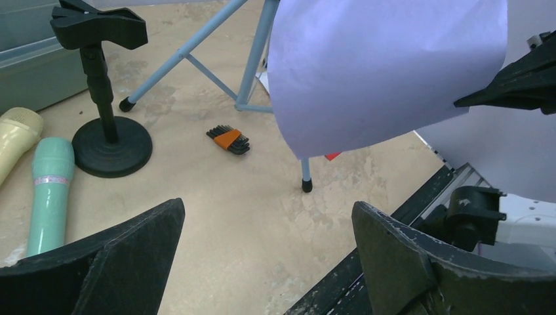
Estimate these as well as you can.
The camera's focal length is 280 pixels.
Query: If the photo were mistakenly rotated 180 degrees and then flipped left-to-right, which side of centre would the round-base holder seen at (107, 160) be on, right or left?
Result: left
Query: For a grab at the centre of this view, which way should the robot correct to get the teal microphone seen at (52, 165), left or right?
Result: left
